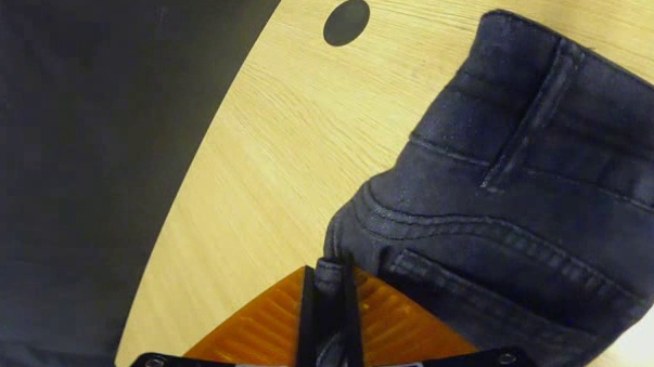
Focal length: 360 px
How far from the camera would you say point (40, 183) is? 0.301 meters.
How far does the camera sit from the light wooden table at pixel (297, 140)? 0.319 meters.
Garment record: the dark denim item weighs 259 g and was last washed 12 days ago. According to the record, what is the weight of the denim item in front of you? The denim item weighs 259 g.
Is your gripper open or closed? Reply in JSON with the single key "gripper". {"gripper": "closed"}
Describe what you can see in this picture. Your gripper's orange fingers are pinching a fold of dark denim trousers lying on a light wooden table, with a dark area off to the left.
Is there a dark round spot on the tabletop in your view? Yes, there is.
